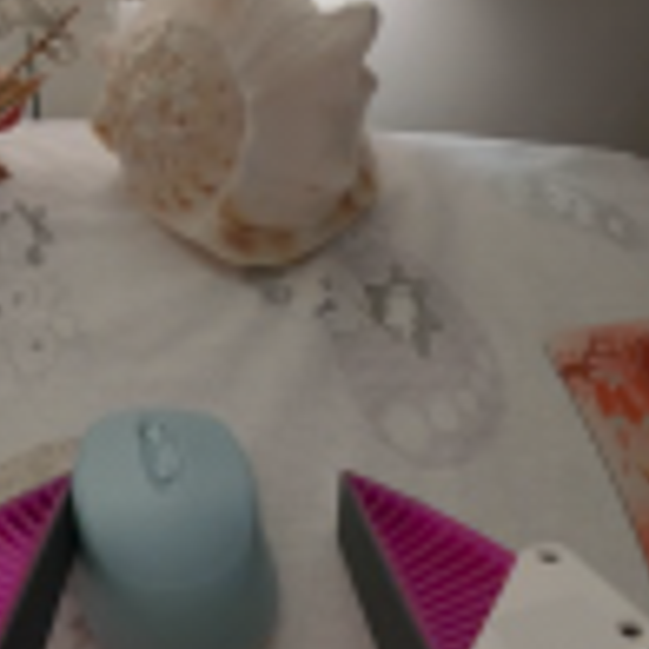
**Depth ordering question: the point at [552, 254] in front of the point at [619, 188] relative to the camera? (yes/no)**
Yes

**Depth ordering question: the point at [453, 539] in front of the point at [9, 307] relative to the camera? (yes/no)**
Yes

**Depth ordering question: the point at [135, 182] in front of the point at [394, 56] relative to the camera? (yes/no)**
Yes

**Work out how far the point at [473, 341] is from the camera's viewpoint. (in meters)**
The depth is 0.29 m.

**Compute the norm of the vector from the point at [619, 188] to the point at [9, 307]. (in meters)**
I get 0.48 m.

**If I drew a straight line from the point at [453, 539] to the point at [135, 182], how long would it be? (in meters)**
My estimate is 0.28 m.

